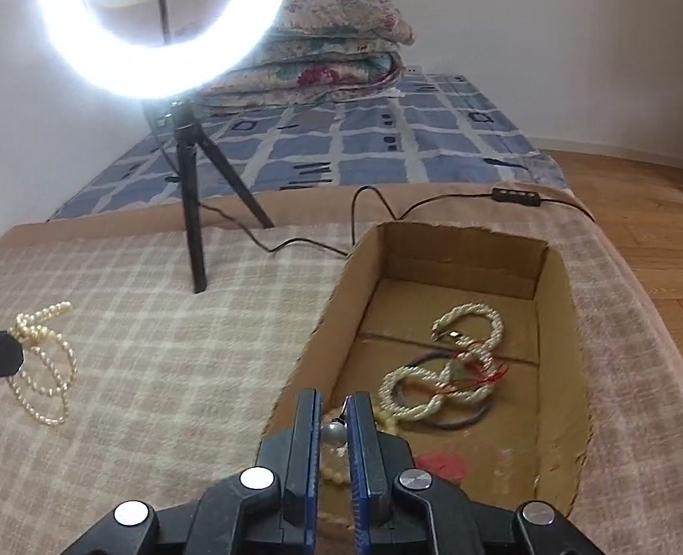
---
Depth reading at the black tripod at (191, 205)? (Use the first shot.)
About 0.405 meters.
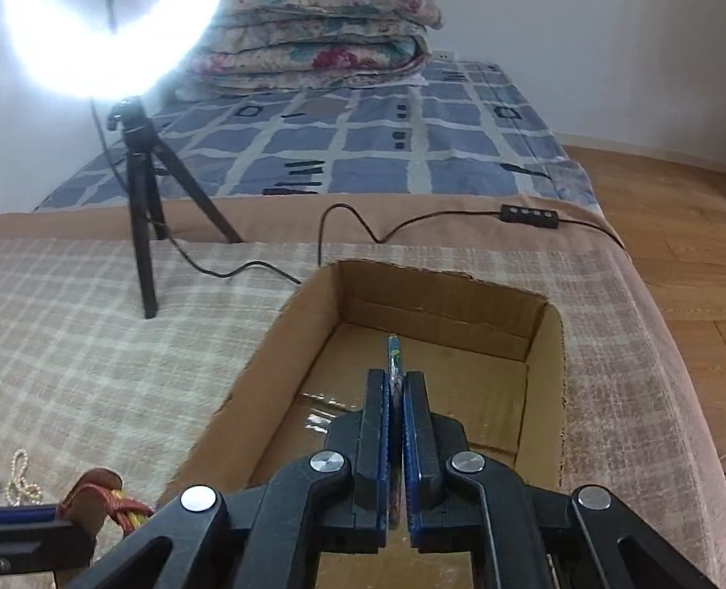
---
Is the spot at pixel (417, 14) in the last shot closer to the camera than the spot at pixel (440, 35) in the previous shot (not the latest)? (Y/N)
Y.
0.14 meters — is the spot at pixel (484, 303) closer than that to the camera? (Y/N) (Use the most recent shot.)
N.
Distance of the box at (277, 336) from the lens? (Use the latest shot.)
About 0.258 meters.
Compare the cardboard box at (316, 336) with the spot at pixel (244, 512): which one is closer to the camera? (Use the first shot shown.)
The spot at pixel (244, 512).
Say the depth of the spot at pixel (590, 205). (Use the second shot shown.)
About 0.494 meters.
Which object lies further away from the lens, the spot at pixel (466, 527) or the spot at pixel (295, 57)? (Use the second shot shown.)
The spot at pixel (295, 57).
